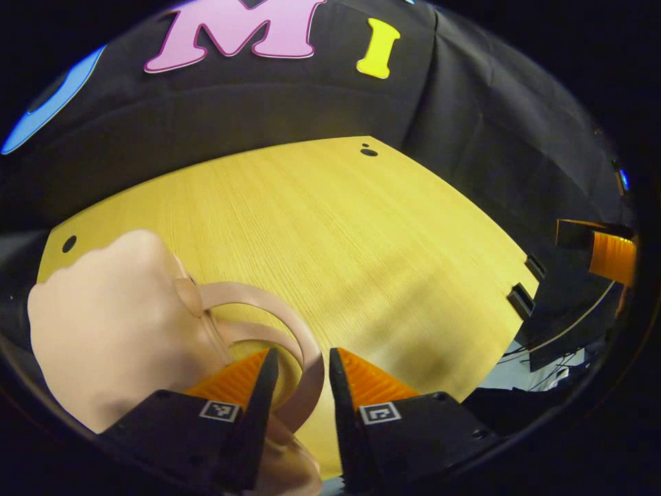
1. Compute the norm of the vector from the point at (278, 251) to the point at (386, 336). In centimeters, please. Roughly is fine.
20 centimeters
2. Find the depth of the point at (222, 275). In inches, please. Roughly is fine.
11 inches
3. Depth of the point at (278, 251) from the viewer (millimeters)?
313 millimeters
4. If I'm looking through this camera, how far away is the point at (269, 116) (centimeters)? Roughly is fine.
41 centimeters
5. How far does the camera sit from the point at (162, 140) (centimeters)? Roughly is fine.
31 centimeters
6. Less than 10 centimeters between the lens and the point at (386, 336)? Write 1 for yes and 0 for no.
0
